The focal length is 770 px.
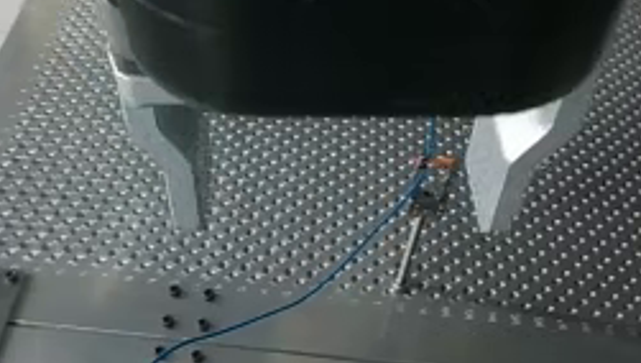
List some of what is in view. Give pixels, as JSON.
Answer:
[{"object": "clipped post", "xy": [430, 167]}]

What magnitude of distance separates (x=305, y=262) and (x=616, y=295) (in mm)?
280

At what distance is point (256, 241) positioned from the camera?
0.714m

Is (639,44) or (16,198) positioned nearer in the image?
(16,198)

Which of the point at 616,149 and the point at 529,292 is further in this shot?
the point at 616,149

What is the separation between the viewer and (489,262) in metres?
0.722

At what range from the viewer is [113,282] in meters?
0.670

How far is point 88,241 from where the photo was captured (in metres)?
0.697

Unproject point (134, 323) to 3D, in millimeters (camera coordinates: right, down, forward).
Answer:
(-156, 119, 645)

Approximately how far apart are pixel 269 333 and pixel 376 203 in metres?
0.180

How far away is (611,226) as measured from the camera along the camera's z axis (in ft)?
2.510

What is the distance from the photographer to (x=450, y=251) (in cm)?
72.7

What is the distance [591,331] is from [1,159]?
1.876ft

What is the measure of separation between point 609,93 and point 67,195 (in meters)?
0.603

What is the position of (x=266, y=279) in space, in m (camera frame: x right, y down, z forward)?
(-0.048, 0.087, 0.686)

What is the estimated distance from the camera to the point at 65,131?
786 mm

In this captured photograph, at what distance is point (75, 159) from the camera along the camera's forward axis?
0.762 m

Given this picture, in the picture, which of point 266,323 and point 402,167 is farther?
point 402,167
